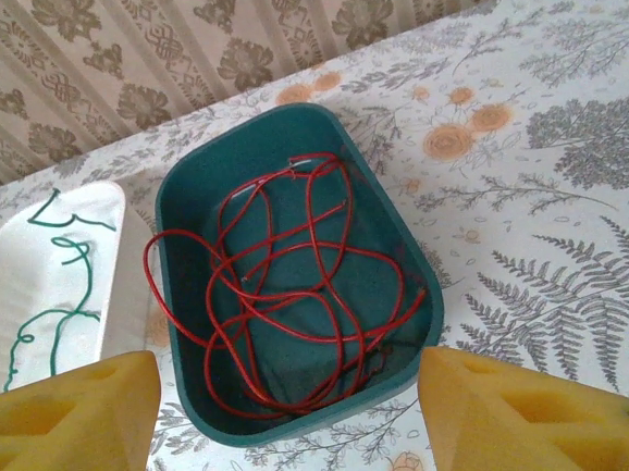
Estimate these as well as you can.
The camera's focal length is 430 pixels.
the teal tray at pixel column 255, row 149 lateral position vs fingertips (centimetres) = 2.4 to the left
range to the white tray at pixel column 21, row 280 from gripper tips (centimetres) = 43.6
the teal tray at pixel column 255, row 149 forward separation from the fingertips along the tool axis (centimetres) = 29.6
